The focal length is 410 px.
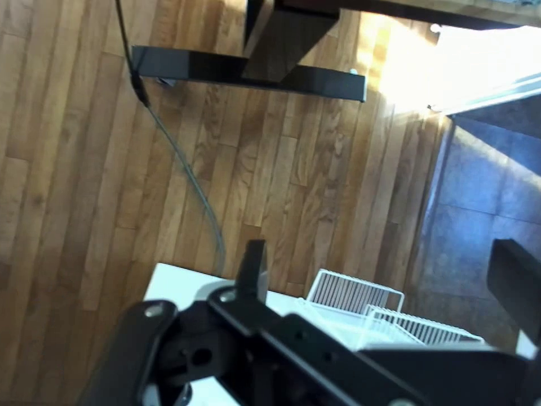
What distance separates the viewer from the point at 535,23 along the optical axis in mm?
496

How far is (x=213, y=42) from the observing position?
1.148 m

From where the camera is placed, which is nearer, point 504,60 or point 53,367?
point 504,60

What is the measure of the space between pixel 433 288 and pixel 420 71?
27.20 inches

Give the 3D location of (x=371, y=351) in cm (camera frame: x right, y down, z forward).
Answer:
(2.4, 3.5, 9.6)

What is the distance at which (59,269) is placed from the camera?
3.734 feet

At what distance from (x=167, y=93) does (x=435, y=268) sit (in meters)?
0.973

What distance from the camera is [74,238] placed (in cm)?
113.7

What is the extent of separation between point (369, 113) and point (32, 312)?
1082 mm

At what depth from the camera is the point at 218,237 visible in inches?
46.84

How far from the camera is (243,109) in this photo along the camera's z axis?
46.01 inches

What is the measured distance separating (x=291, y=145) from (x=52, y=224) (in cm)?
67.1

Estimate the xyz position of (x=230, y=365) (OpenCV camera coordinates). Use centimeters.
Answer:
(-1.1, 4.6, 11.8)

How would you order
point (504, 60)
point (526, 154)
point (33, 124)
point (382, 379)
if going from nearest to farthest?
point (382, 379) < point (504, 60) < point (33, 124) < point (526, 154)

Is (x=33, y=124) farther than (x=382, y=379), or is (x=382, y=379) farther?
(x=33, y=124)

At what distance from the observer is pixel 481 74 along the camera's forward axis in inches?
40.20

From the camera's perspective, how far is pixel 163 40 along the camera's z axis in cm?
112.9

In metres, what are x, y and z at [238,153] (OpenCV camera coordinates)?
(-0.088, -0.141, 1.179)

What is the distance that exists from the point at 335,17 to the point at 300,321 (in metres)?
0.572

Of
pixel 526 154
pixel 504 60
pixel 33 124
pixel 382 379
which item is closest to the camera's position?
pixel 382 379

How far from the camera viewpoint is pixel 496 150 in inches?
51.00

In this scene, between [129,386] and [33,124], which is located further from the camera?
[33,124]

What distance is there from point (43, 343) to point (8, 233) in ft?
1.007
